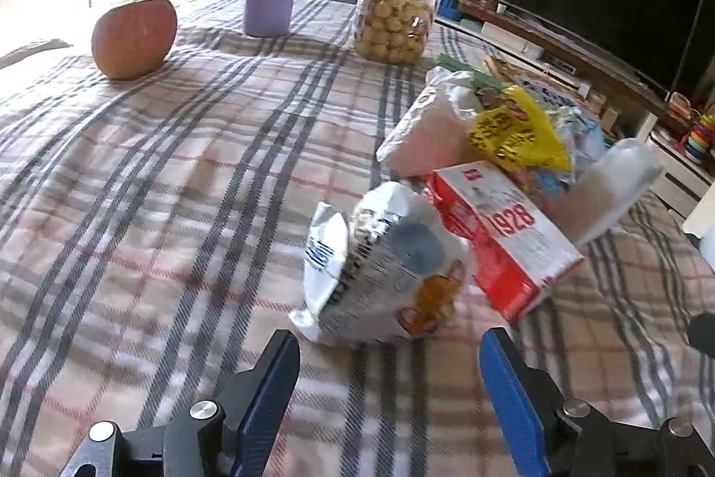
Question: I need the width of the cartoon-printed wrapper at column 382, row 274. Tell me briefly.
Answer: It measures about 6 centimeters.

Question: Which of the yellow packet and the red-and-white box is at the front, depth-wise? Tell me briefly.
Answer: Going with the red-and-white box.

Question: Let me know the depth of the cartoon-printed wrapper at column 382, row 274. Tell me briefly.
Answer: The camera is 14 centimeters from the cartoon-printed wrapper at column 382, row 274.

